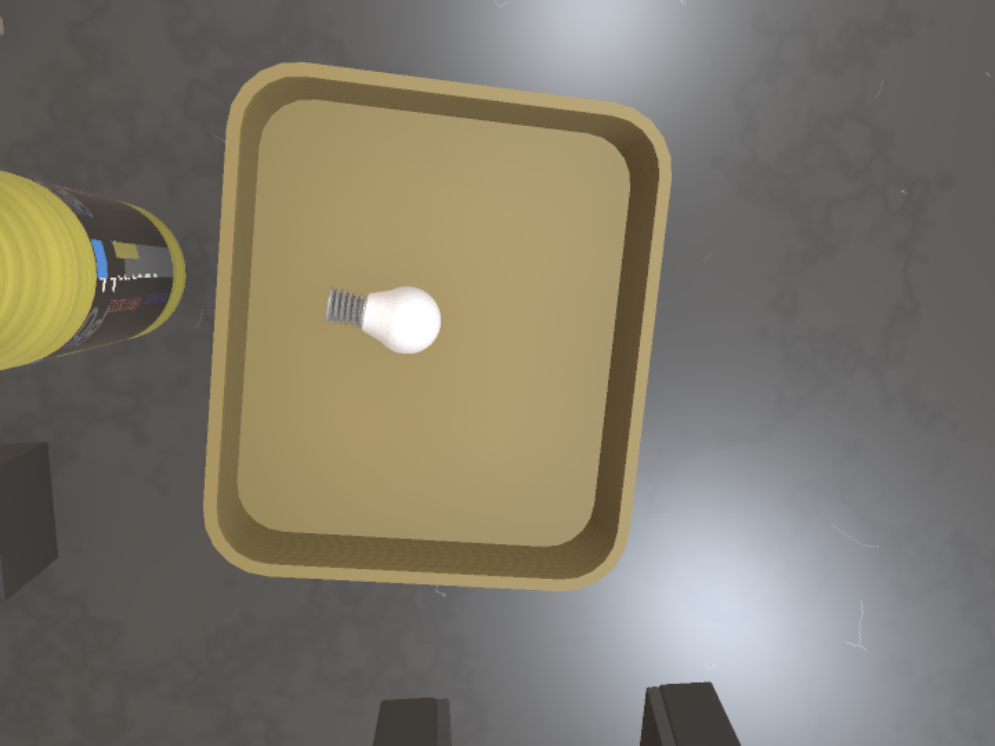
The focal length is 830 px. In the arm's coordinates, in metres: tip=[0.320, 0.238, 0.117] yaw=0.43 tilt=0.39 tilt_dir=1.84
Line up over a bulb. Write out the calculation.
Bulb: at (390, 317)
Where the gripper would land: (454, 445)
Error right in the image ~ -0.019 m
Error up in the image ~ 0.046 m
Image right, in the arm's axes = (cos(yaw), sin(yaw)) = (cos(0.43), sin(0.43)) = (0.909, 0.417)
Image up, in the arm's axes = (-sin(yaw), cos(yaw)) = (-0.417, 0.909)
Move = error right * image right + error up * image up = -0.019 * (0.909, 0.417) + 0.046 * (-0.417, 0.909) = (-0.036, 0.034) m
Goal = tip + move = (0.320, 0.238) + (-0.036, 0.034) = (0.284, 0.272) m
Distance to move = sqrt((-0.036)**2 + 0.034**2) = 0.050 m
Lined up before the move (within 0.02 m)? 0.050 >= 0.02, so no
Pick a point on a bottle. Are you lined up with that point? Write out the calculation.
Bottle: at (79, 271)
Where the gripper would land: (454, 445)
Error right in the image ~ -0.086 m
Error up in the image ~ 0.062 m
Image right, in the arm's axes = (cos(yaw), sin(yaw)) = (cos(0.43), sin(0.43)) = (0.909, 0.417)
Image up, in the arm's axes = (-sin(yaw), cos(yaw)) = (-0.417, 0.909)
Move = error right * image right + error up * image up = -0.086 * (0.909, 0.417) + 0.062 * (-0.417, 0.909) = (-0.104, 0.020) m
Goal = tip + move = (0.320, 0.238) + (-0.104, 0.020) = (0.216, 0.258) m
Distance to move = sqrt((-0.104)**2 + 0.020**2) = 0.106 m
Lined up (within 0.02 m)? 0.106 >= 0.02, so no
